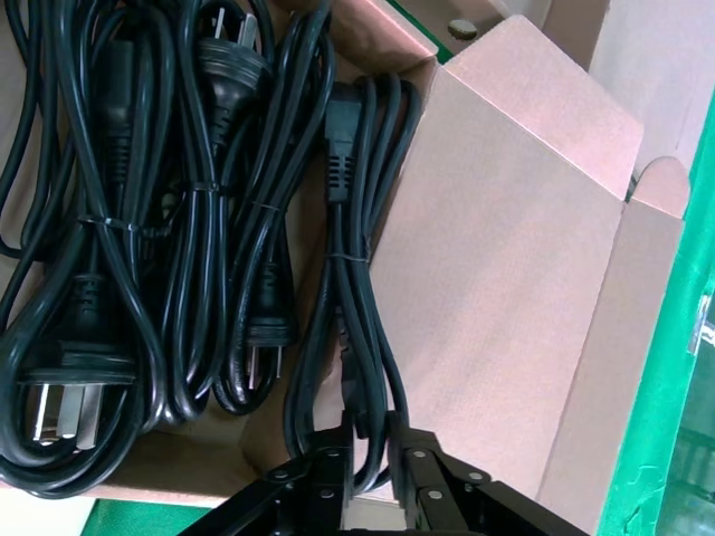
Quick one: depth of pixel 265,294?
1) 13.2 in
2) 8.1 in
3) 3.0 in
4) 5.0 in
2) 8.1 in
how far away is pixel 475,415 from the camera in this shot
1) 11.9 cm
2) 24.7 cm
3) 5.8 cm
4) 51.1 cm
2) 24.7 cm
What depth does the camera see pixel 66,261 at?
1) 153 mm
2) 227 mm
1) 153 mm
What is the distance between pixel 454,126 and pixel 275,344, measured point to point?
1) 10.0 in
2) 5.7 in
2) 5.7 in
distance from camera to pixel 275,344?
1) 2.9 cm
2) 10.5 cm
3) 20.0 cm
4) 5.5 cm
3) 20.0 cm
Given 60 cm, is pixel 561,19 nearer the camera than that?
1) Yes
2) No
1) Yes
